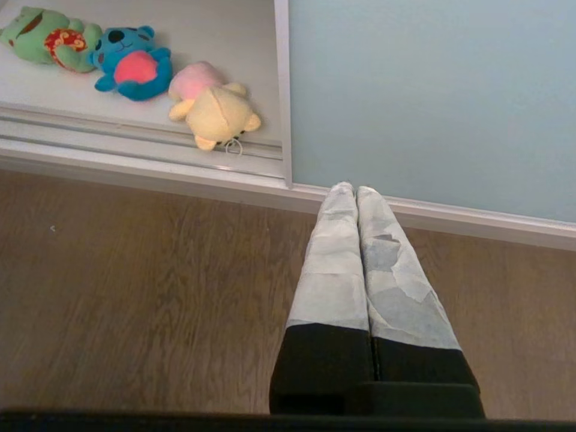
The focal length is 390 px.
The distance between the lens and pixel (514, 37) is 37.4 cm.
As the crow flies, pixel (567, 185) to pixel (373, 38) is 41.8 cm.
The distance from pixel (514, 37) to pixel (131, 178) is 69.4 cm.
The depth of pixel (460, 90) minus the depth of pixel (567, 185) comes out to -13.0 cm.
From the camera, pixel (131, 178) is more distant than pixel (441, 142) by 25.6 cm.
